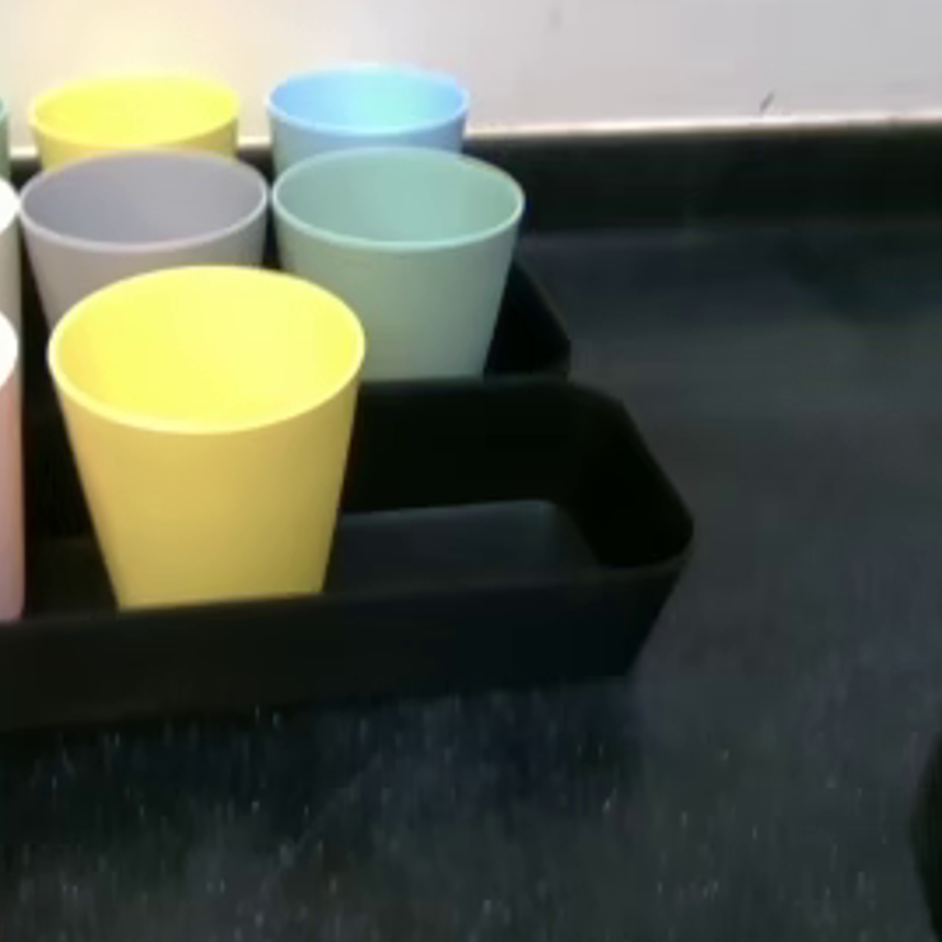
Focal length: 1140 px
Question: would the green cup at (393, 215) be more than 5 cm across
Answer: yes

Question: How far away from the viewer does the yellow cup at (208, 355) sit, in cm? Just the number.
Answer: 30.6

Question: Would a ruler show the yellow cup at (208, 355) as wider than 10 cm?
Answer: no

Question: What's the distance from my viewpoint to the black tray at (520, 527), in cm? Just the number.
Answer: 34.8

